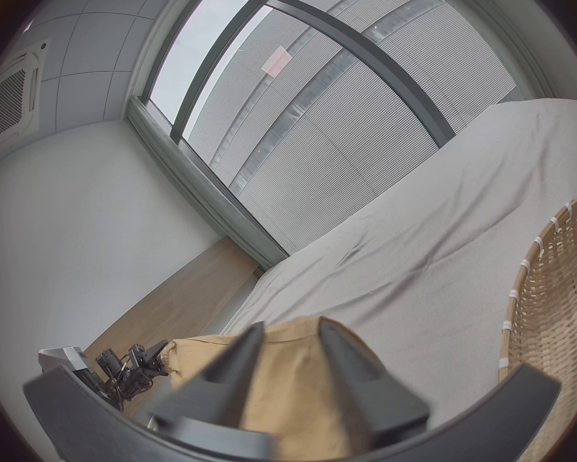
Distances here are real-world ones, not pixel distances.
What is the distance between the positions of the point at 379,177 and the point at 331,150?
1.110 ft

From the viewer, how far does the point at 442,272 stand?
0.728 ft

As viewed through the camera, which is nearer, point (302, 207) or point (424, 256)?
point (424, 256)

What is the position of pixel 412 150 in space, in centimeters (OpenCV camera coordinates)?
(71.9, -47.5, 78.6)

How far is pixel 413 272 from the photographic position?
279 millimetres

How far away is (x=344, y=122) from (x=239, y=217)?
989 mm

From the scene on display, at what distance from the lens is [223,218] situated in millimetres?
1323

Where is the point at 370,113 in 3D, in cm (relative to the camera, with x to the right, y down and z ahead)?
(47.0, -68.3, 80.2)

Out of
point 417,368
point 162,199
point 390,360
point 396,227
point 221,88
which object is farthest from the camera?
point 162,199

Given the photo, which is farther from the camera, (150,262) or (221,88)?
(221,88)

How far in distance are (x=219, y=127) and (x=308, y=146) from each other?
76.9 centimetres

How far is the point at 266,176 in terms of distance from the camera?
122.2cm

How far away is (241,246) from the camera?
1.41 m

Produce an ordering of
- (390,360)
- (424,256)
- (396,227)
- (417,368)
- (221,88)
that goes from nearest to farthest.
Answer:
1. (417,368)
2. (390,360)
3. (424,256)
4. (396,227)
5. (221,88)

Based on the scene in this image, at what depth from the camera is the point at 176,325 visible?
2.598 feet

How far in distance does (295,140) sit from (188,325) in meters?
1.34

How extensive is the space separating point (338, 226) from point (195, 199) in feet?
3.93

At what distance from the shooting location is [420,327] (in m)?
0.19

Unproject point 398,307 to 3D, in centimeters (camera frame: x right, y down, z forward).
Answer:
(19.6, 13.4, 25.0)

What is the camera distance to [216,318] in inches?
39.68

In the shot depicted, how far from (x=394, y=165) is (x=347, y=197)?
353 mm

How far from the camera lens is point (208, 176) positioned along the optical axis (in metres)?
1.37

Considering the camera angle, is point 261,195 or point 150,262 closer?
point 150,262
